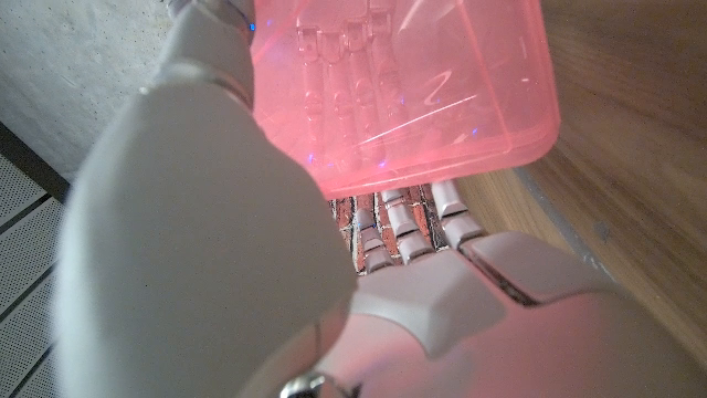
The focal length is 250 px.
How far back from the lens is the point at (x=626, y=28)? Reply in plain English.
=> That's 7.0 inches.
How far back from the lens is the point at (x=101, y=49)? Reply in plain English.
=> That's 29.9 inches.
How far back from the lens is the point at (x=66, y=103)? Reply in plain English.
=> That's 34.3 inches.
How far back from the lens is the point at (x=147, y=31)? Reply in plain English.
=> That's 28.5 inches.
How far back from the lens is the point at (x=87, y=95)? Reply in plain English.
=> That's 33.5 inches.
